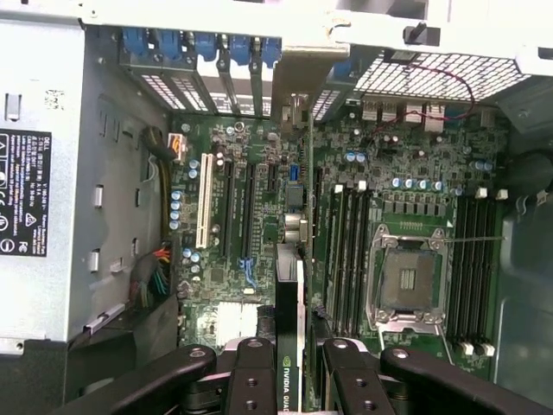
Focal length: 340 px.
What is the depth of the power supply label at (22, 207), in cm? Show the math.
Actual span ≈ 6.4 cm
Opposite edges: (21, 255), (26, 130)
Apparent span = √((26 - 21)² + (255 - 130)²) = 125 px
Depth = focal length × actual span / apparent span = 340 × 6.4 / 125 = 17.4 cm
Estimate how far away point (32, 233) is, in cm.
17.5
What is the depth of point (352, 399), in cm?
7.7
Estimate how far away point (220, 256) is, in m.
0.31
